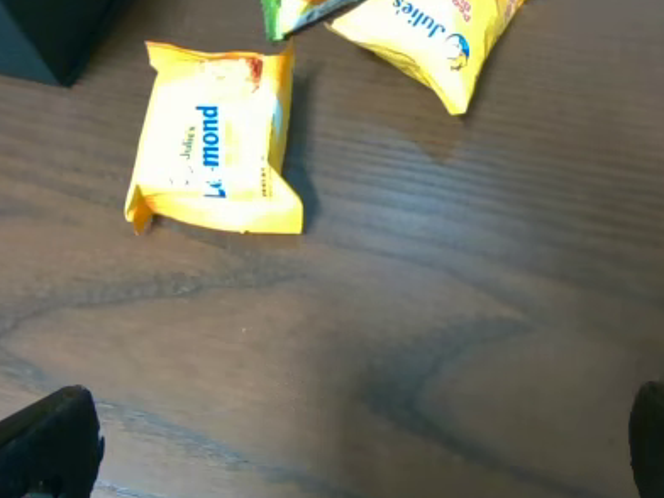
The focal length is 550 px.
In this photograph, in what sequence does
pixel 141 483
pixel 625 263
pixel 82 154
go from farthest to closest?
pixel 82 154
pixel 625 263
pixel 141 483

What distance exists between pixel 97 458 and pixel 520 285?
14.3cm

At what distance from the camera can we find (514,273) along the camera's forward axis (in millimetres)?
193

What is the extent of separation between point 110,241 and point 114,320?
3.1cm

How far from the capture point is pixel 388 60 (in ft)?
0.718

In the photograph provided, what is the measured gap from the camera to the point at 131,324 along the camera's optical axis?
7.47 inches

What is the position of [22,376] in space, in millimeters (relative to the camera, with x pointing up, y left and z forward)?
(-41, 100, 184)

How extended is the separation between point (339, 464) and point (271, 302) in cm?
5.7

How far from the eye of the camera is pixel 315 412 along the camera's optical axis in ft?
0.578

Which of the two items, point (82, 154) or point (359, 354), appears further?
point (82, 154)

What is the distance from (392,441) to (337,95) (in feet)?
0.450

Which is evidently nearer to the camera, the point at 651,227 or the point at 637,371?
the point at 637,371

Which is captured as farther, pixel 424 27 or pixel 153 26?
pixel 153 26

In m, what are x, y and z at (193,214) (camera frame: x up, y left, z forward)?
(0.012, 0.049, 0.196)

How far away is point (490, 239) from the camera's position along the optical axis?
0.199 metres

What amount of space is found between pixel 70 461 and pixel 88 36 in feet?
0.667

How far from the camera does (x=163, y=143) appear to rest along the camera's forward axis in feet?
0.635

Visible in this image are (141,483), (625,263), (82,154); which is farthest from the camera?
(82,154)

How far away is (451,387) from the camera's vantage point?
178 mm

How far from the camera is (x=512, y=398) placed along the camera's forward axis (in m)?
0.176

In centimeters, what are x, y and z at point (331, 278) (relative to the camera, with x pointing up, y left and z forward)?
(-1.0, 0.0, 19.5)

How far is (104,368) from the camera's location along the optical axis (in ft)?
0.604

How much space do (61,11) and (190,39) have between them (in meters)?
0.052
